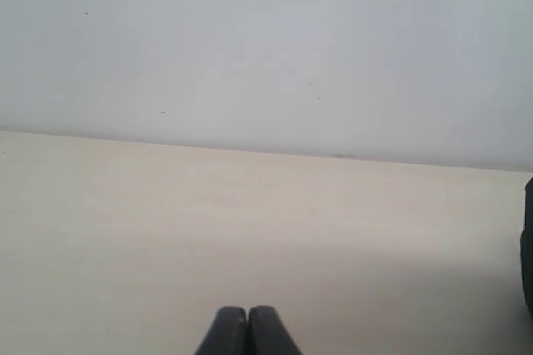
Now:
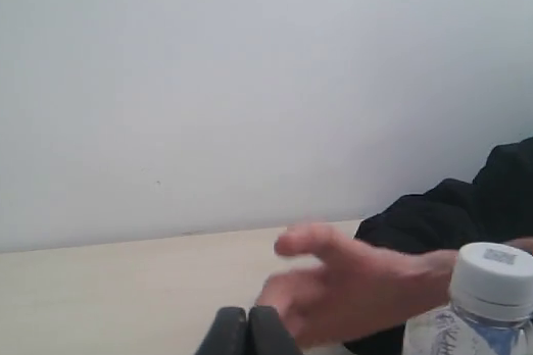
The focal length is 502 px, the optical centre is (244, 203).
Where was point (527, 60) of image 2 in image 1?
out of view
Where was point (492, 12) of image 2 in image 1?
out of view
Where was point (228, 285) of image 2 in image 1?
[374, 218]
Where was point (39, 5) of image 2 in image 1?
out of view
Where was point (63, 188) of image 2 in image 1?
[227, 92]
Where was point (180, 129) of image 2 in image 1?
[353, 46]
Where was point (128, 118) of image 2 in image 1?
[302, 28]
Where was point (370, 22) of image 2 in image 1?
out of view
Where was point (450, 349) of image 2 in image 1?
out of view
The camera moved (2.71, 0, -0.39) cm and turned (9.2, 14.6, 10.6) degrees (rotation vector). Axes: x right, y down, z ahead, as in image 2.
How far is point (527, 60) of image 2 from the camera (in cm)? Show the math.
In image 1: out of view, so can't triangulate
Depth by eye ≈ 76.3 cm
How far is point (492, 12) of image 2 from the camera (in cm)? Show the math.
In image 1: out of view, so can't triangulate
Depth by eye ≈ 71.2 cm
